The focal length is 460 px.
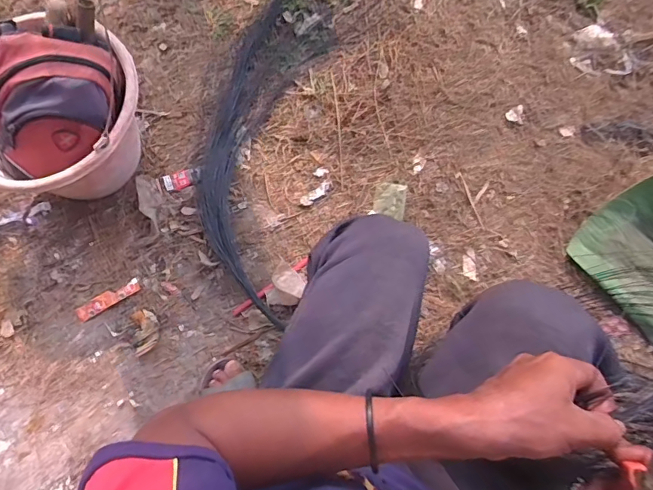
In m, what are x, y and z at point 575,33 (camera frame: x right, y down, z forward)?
(0.491, -0.421, 0.969)

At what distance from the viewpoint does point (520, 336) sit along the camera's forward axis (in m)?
0.46

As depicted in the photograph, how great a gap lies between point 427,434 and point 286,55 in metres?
0.79

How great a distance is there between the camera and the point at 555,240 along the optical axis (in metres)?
0.86

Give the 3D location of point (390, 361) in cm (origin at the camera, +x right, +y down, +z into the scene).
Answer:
(7.0, 13.1, 53.0)

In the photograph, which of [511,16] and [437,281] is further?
[511,16]

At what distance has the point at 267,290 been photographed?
0.77 metres

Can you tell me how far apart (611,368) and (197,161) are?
0.69m

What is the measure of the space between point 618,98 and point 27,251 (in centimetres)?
114.2

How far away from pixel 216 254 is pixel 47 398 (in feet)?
1.19

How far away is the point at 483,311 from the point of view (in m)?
0.48

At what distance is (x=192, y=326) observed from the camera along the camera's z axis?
2.567 ft

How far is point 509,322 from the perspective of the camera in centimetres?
46.2

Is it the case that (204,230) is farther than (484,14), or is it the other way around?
(484,14)

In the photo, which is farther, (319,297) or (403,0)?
(403,0)

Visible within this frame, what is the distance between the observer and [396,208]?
847mm

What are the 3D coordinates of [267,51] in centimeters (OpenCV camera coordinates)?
(-11.8, -38.1, 90.7)

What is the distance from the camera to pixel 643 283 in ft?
2.78

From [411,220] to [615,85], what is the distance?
1.613 ft

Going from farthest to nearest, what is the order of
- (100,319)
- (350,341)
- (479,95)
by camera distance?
(479,95)
(100,319)
(350,341)

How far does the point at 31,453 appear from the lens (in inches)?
27.48

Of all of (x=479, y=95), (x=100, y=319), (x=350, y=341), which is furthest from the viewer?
(x=479, y=95)

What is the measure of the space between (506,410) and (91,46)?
668mm
